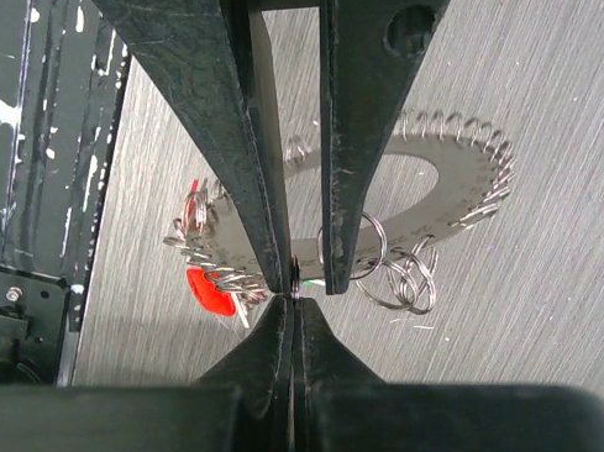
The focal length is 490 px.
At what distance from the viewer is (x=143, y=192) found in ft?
1.134

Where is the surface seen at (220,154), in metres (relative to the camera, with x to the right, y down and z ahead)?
(-0.016, -0.014, 0.099)

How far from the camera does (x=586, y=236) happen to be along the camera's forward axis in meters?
0.388

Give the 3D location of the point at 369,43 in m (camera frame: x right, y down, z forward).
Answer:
(0.011, -0.029, 0.079)

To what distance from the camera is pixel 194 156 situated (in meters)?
0.341

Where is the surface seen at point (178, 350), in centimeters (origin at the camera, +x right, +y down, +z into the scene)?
(-10.0, 10.0, 38.7)

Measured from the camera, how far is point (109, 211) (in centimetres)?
34.8

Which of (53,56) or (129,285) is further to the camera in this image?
(129,285)

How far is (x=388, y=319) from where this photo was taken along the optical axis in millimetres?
395

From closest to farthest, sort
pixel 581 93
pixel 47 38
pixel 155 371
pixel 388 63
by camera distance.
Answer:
pixel 388 63 < pixel 47 38 < pixel 581 93 < pixel 155 371

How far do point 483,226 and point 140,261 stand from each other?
264mm

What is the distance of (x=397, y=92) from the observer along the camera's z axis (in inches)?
3.43

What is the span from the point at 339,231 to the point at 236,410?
79 mm

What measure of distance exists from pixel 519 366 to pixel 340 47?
418 mm

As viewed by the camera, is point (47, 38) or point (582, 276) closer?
point (47, 38)

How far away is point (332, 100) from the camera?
8.8 cm

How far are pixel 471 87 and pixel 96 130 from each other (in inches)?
10.23

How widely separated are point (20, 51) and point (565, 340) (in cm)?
47.2

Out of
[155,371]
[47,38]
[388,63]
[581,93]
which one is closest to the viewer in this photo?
[388,63]

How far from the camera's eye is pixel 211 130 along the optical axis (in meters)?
0.094

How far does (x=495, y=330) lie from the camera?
40.8cm

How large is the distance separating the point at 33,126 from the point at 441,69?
0.279 meters

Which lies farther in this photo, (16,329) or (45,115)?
(16,329)
